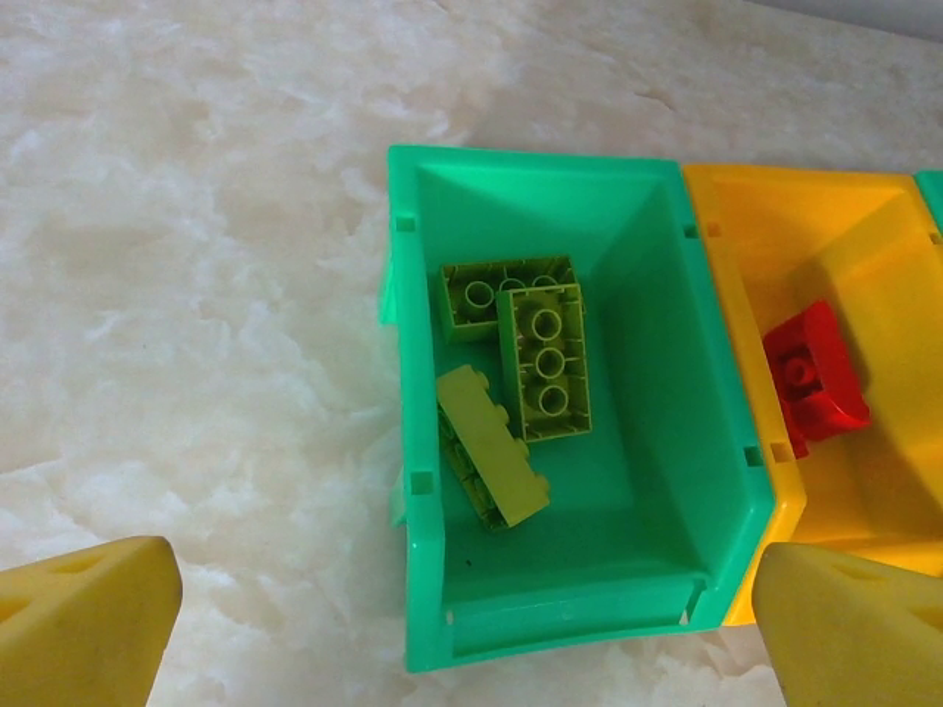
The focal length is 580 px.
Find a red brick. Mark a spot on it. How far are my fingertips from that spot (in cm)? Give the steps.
Where the fingertips would meet: at (466, 569), depth ≈ 9.4 cm
Red brick: at (814, 386), depth ≈ 27.6 cm
Ahead = object depth - fingertip depth = 27.6 - 9.4 = 18.2 cm
Right of the fingertips ≈ 16.8 cm
Down from the fingertips ≈ -2.1 cm
Straight-line distance = √(ahead² + right² + down²) = √(18.2² + 16.8² + (-2.1)²) = 24.9 cm
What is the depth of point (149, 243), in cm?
26.6
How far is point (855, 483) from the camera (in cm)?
28.5
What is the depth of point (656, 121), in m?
0.36
